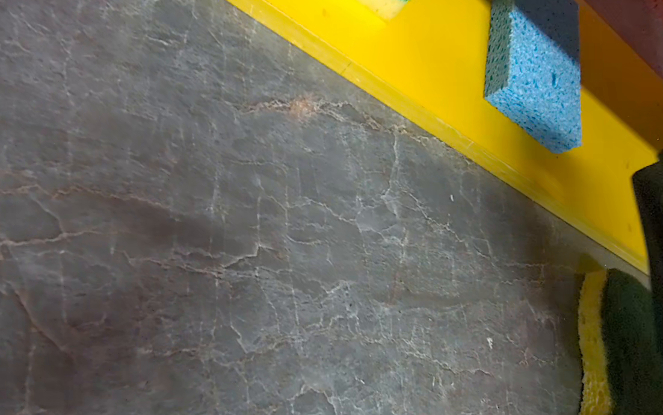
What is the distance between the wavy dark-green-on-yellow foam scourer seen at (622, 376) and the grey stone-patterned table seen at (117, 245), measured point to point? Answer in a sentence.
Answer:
The segment joining the wavy dark-green-on-yellow foam scourer seen at (622, 376) and the grey stone-patterned table seen at (117, 245) has a length of 30.2 centimetres.
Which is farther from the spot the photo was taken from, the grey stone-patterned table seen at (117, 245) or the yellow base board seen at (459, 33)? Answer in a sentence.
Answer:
For the grey stone-patterned table seen at (117, 245) versus the yellow base board seen at (459, 33), the deeper object is the yellow base board.
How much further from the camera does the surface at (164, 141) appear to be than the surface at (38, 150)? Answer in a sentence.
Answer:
From the camera, the surface at (164, 141) is more distant than the surface at (38, 150) by 3.0 centimetres.
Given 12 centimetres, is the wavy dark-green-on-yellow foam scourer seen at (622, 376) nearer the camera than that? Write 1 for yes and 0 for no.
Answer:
0
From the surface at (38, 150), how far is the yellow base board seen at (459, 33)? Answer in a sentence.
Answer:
The distance from the surface at (38, 150) to the yellow base board seen at (459, 33) is 25.1 centimetres.
